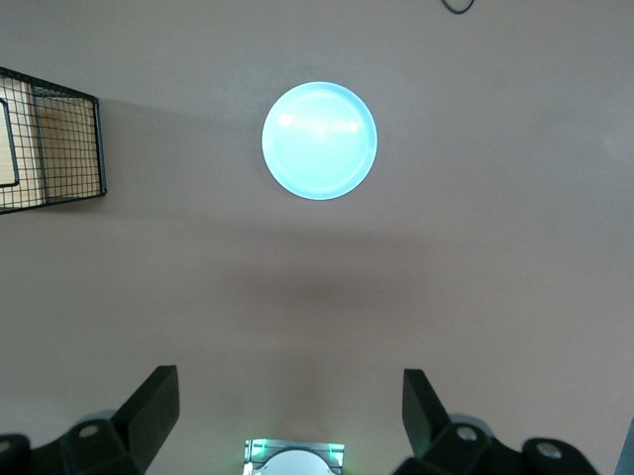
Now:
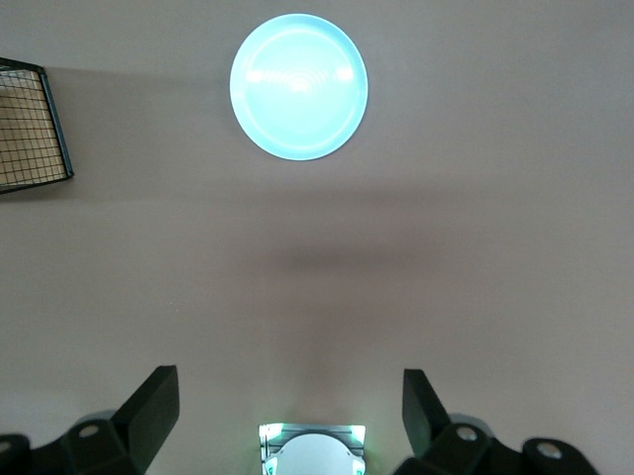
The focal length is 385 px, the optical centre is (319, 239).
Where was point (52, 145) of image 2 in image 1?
[92, 165]
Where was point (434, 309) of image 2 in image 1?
[415, 338]
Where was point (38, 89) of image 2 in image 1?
[89, 116]
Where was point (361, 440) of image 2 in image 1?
[339, 460]
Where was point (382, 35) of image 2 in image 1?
[391, 106]
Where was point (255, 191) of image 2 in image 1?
[270, 222]
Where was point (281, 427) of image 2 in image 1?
[265, 443]
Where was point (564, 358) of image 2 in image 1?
[521, 389]
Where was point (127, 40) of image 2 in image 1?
[176, 84]
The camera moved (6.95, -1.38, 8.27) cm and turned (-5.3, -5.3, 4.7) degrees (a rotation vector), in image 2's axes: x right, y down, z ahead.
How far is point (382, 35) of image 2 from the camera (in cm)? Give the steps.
Same point in image 1: (391, 106)
Lens distortion: small
Corrected for the turn = (391, 106) rotated by (5.3, 5.3, -4.7) degrees = (419, 54)
Shift in x = 419 - 382 = 37 px
Pixels from centre = 419 - 319 = 100 px
Depth = (focal length × move right - pixels from centre × move ahead) / shift = (385 × 6.95 - 100 × 8.27) / 37 = (2675.75 - 827) / 37 = 1848.75 / 37 = 50.0 cm
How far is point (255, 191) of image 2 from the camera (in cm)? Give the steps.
Same point in image 1: (270, 222)
Lens distortion: small
Corrected for the turn = (270, 222) rotated by (5.3, 5.3, -4.7) degrees = (303, 189)
Shift in x = 303 - 255 = 48 px
Pixels from centre = 303 - 319 = -16 px
Depth = (focal length × move right - pixels from centre × move ahead) / shift = (385 × 6.95 - (-16) × 8.27) / 48 = (2675.75 - (-132.32)) / 48 = 2808.07 / 48 = 58.5 cm
